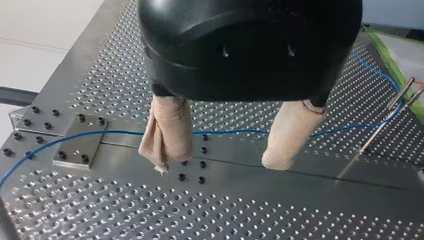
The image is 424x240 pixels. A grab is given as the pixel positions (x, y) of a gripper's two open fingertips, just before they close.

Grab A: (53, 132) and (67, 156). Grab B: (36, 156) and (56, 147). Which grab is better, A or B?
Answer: A

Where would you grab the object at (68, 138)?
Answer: [[55, 136], [66, 152]]

